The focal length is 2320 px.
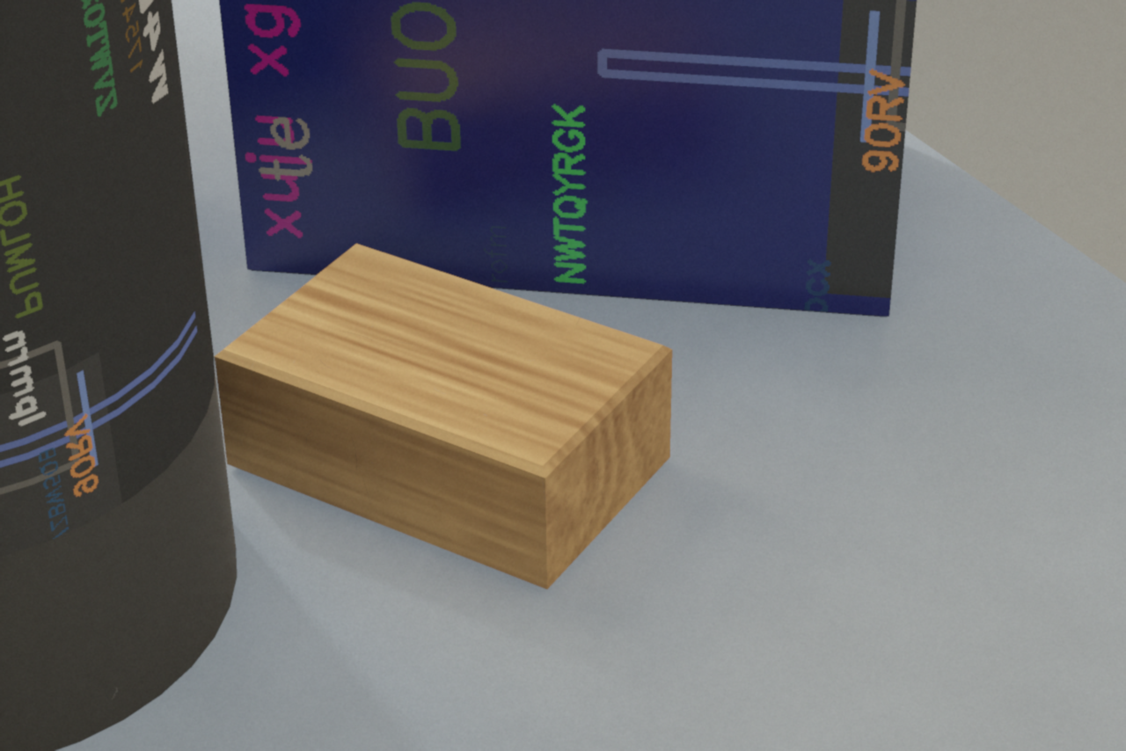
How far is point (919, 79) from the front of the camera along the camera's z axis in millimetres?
2445

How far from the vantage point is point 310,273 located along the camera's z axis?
46.6 centimetres

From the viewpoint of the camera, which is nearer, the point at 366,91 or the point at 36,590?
the point at 36,590

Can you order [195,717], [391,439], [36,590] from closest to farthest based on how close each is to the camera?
[36,590], [195,717], [391,439]

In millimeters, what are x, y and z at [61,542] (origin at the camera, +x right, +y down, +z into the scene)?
(-73, 24, 338)

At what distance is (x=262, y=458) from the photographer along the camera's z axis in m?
0.408

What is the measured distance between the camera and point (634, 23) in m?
0.423

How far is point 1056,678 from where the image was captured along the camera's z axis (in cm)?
36.9

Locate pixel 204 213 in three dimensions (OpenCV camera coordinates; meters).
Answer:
(-0.075, -0.034, 0.487)

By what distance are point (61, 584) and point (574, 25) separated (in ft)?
0.484

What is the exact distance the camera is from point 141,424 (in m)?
0.341

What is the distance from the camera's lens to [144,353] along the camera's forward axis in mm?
336

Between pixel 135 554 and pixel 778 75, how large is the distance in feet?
0.499

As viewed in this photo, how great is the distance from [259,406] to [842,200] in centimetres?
11.8

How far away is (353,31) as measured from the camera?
0.432 meters

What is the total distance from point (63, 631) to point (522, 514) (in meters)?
0.077

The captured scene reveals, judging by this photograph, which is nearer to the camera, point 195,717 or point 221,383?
point 195,717

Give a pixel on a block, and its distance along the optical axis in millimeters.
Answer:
(448, 411), 385 millimeters
